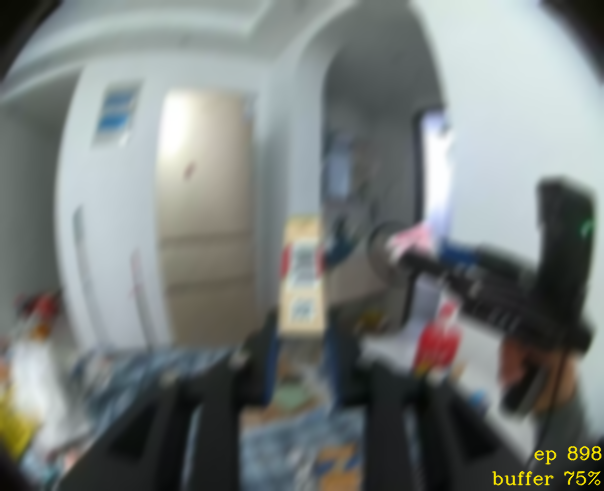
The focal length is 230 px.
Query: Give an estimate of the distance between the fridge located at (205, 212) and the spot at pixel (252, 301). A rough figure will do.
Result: Approximately 0.57 m.
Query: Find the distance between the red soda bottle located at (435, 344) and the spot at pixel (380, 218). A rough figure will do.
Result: Approximately 2.04 m.
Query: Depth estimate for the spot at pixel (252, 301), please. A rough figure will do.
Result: Approximately 1.31 m.
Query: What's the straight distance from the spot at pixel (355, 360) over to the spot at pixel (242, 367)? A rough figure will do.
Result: Approximately 0.04 m.
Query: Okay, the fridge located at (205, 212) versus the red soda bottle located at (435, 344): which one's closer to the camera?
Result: The red soda bottle.
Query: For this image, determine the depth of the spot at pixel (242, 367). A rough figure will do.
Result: Approximately 0.07 m.
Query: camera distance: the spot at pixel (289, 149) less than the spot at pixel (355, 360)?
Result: No.
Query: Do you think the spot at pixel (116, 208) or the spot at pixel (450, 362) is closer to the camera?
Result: The spot at pixel (450, 362).
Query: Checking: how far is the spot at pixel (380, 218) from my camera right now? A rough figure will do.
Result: Approximately 2.27 m.
